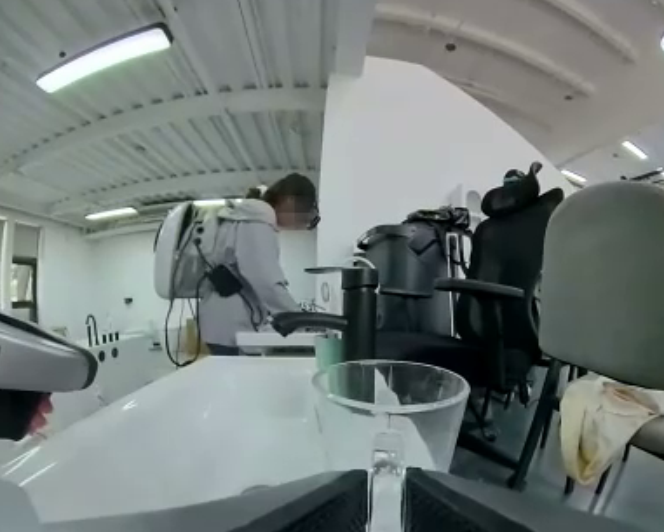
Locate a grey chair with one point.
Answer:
(640, 311)

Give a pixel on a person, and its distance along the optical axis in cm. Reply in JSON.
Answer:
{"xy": [241, 274], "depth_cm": 108.3}

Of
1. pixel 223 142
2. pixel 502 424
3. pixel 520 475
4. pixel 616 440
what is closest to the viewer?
pixel 616 440

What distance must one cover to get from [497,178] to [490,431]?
2.99 metres

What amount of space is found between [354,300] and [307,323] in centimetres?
5.7

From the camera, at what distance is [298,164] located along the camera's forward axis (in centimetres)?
397.3

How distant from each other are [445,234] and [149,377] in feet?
11.63

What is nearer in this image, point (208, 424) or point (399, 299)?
point (208, 424)

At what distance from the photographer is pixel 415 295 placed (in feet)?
3.69

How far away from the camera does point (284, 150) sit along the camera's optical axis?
11.801 feet

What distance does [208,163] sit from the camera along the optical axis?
12.532ft

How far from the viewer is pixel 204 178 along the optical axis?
4.18m

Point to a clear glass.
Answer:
[391,398]

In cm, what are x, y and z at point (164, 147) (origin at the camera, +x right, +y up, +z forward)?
(-216.7, 160.6, 326.7)

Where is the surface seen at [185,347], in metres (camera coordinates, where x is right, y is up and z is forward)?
(-2.849, -1.416, 4.688)

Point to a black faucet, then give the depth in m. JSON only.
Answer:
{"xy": [352, 309], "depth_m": 0.287}

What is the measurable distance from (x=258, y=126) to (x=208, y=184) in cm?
161.8

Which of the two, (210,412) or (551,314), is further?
(551,314)

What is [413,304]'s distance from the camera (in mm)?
1146

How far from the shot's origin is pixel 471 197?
2556 mm

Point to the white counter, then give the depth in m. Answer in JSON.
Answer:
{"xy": [189, 416], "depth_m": 0.293}

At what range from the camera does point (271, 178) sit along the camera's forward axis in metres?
4.17

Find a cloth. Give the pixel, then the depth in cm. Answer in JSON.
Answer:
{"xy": [607, 416], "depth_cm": 25.0}
